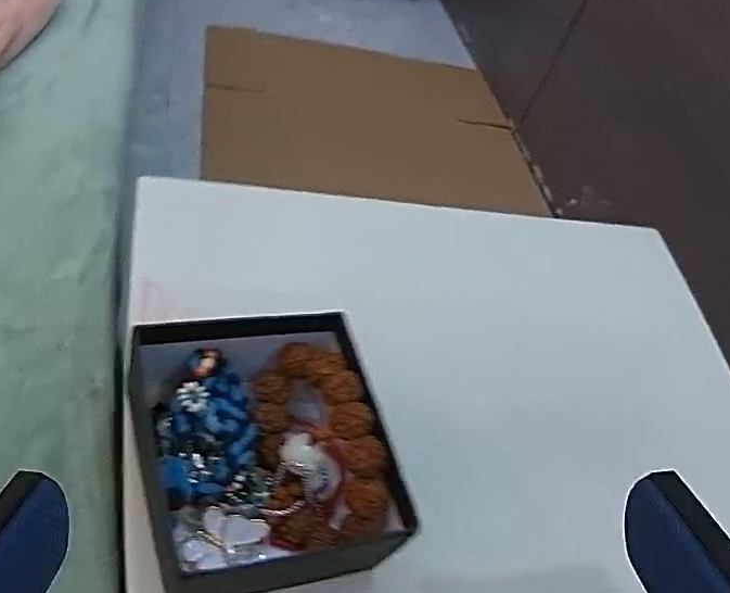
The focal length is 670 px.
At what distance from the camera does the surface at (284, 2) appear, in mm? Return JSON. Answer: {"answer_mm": 1536}
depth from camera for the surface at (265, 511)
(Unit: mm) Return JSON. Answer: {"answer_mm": 288}
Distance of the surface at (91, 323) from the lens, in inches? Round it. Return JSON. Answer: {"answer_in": 14}
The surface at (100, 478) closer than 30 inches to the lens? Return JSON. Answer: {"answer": true}
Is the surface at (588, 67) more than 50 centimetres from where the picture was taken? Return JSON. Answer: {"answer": true}
